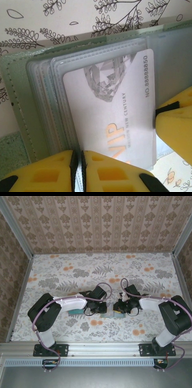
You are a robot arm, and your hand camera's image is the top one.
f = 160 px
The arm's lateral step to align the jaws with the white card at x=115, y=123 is 2.1 centimetres right.
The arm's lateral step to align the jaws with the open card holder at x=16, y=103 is 3.1 centimetres left.
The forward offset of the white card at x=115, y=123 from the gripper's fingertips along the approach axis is 0.9 centimetres.
